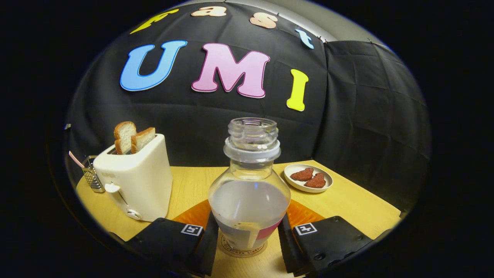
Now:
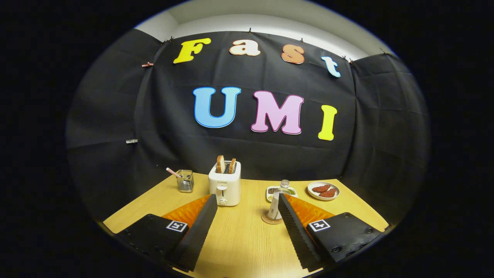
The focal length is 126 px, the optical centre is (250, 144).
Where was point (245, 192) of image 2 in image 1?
[180, 192]
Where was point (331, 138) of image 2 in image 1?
[302, 108]
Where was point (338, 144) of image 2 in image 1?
[308, 117]
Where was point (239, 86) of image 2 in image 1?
[187, 39]
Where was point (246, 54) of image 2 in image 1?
[209, 15]
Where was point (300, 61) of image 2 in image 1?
[270, 26]
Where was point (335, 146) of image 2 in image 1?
[305, 119]
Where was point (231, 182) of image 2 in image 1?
[124, 174]
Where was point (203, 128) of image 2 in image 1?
[127, 93]
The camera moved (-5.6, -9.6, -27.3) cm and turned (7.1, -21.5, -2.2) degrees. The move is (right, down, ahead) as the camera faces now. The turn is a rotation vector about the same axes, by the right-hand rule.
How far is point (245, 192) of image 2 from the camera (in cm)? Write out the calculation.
Same point in image 1: (180, 192)
Lens distortion: too large to triangulate
Depth ≈ 58.8 cm
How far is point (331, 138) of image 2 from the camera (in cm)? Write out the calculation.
Same point in image 1: (302, 108)
Lens distortion: too large to triangulate
Depth ≈ 85.0 cm
